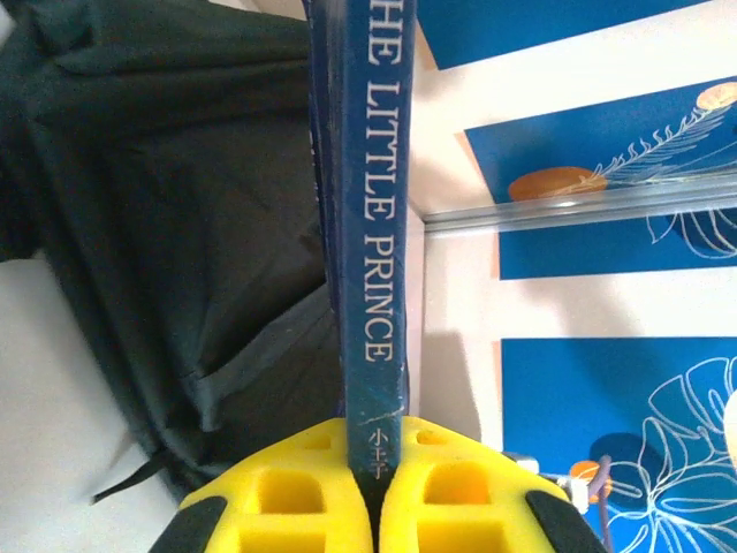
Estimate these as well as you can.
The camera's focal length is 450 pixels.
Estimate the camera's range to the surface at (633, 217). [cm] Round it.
I'd estimate 79cm.
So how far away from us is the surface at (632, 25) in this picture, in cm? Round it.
46cm, roughly.
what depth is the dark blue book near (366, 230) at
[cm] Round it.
It's roughly 6cm from the lens.
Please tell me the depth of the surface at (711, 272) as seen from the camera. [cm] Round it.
Close to 72cm.
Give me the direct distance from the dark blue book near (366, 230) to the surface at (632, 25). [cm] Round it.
About 55cm apart.
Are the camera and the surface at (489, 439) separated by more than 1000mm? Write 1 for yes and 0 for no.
0
